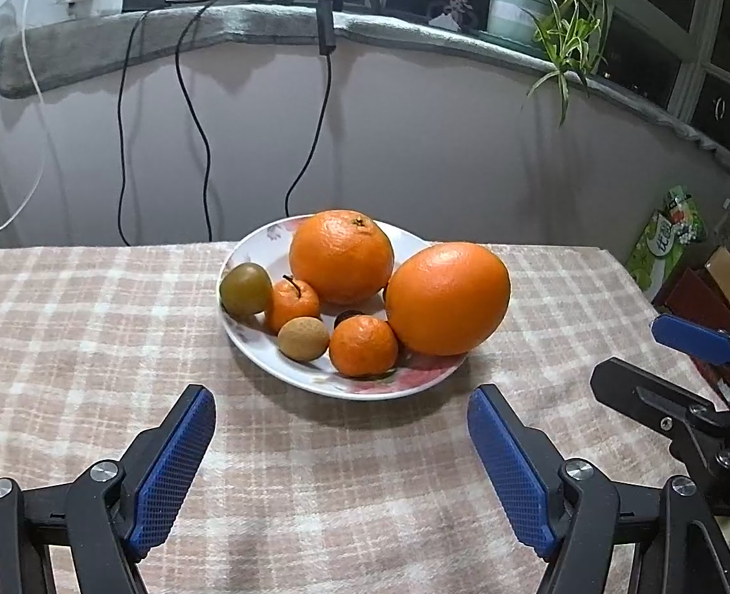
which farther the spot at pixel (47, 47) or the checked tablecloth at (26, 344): the spot at pixel (47, 47)
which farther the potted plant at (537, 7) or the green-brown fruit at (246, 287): the potted plant
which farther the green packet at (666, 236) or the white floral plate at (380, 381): the green packet
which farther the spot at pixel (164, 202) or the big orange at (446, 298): the spot at pixel (164, 202)
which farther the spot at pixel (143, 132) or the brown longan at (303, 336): the spot at pixel (143, 132)
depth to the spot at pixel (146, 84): 0.356 m
